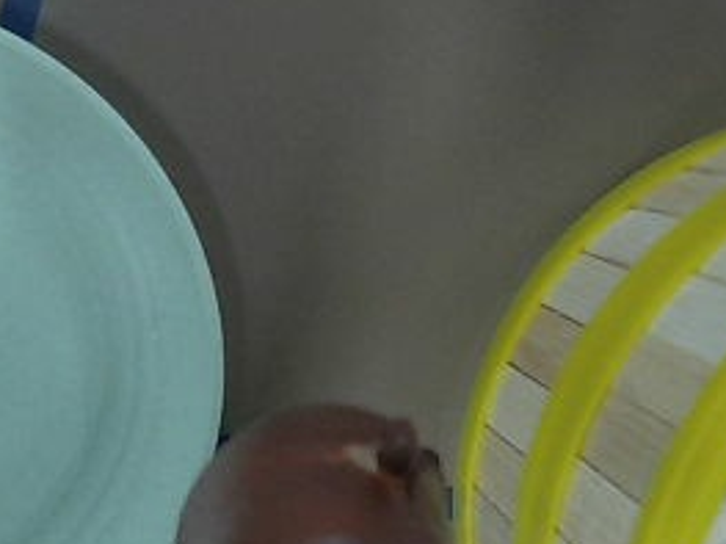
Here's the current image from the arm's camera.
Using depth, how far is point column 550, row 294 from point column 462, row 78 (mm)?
approximately 64 millimeters
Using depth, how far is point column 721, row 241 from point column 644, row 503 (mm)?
approximately 69 millimeters
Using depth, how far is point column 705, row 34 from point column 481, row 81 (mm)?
approximately 65 millimeters
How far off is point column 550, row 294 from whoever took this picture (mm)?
approximately 358 millimeters
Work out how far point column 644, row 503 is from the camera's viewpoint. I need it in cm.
approximately 26.9 centimeters
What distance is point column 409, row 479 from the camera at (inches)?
approximately 6.1 inches
